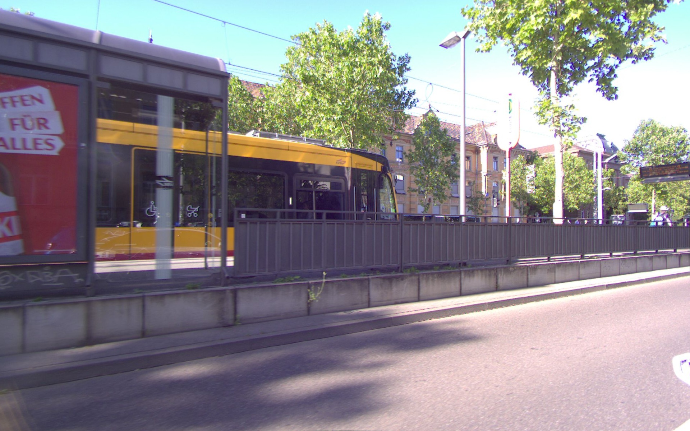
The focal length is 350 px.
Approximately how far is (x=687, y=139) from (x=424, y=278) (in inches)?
1856

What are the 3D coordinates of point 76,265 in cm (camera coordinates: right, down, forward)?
(-286, 48, 373)

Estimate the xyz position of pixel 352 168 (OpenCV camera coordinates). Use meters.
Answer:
(0.15, -1.53, 11.43)

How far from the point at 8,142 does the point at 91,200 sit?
854mm

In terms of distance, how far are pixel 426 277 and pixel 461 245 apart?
3.80 ft

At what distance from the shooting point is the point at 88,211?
3.81 metres

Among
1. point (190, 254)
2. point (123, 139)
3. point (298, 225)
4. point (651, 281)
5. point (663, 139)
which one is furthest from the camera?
point (663, 139)

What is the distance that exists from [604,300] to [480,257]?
86.2 inches

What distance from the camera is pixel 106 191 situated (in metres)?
3.82

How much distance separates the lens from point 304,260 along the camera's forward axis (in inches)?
198

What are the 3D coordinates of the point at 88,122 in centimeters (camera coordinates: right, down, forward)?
(-277, -99, 379)

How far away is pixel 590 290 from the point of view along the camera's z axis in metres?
7.09

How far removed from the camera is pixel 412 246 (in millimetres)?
6025

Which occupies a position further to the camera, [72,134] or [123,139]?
[123,139]

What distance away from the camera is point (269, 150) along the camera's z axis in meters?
8.60

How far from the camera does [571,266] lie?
8.38 m

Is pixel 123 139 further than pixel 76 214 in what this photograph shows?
Yes

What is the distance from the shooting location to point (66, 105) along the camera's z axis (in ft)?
12.0

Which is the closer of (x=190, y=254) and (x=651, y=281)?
(x=190, y=254)

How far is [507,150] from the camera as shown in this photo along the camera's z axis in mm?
7745

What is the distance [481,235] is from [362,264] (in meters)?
2.70

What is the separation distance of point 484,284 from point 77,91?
6.68 metres

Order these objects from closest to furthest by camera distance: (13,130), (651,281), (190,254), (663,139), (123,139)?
(13,130), (190,254), (123,139), (651,281), (663,139)
